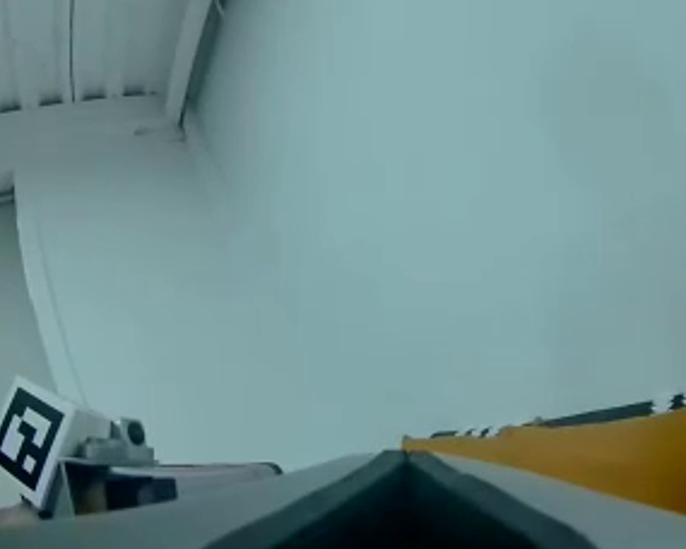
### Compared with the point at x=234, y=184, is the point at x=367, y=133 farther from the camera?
nope

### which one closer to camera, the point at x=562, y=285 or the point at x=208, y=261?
the point at x=562, y=285

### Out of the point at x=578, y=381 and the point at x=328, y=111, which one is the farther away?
the point at x=328, y=111

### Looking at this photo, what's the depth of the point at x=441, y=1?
approximately 0.734 meters

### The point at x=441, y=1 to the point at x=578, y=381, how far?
approximately 0.972 meters

